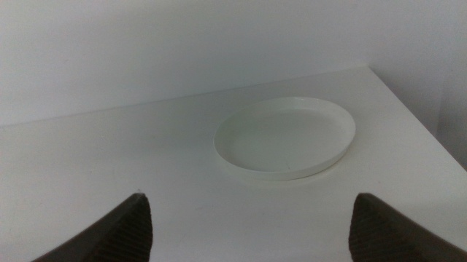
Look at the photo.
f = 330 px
### Can you tell how far the white bowl seen at (284, 137) is from the camera?
0.450 meters, roughly.

### How much lateral travel brings the tool tip in line with the white bowl seen at (284, 137)?
For the white bowl seen at (284, 137): 0.063 meters to the right.

